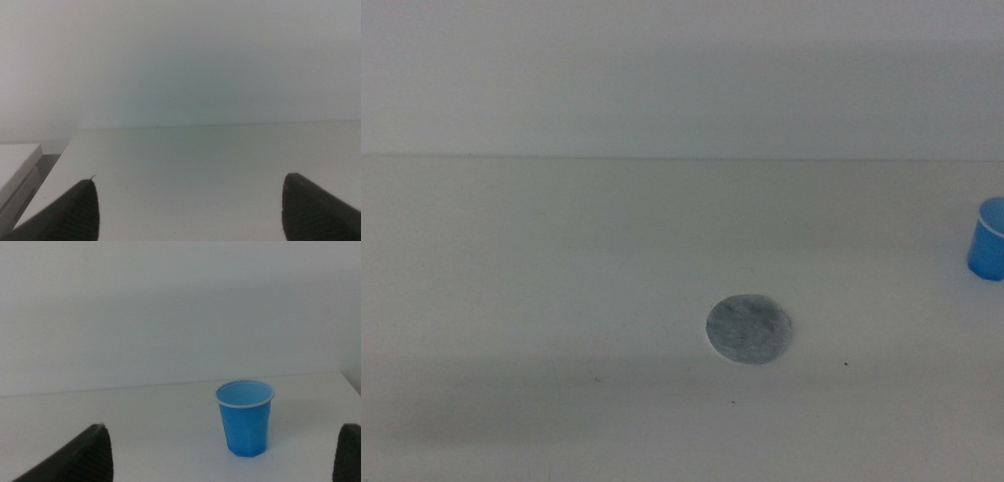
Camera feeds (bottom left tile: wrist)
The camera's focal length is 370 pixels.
**How big is the sideways gap from the hand to the cup at (x=245, y=418), and which way?**
4.0 cm to the right, roughly.

**What's the forward offset of the cup at (x=245, y=418) from the fingertips along the tool axis?**
26.1 cm from the fingertips.

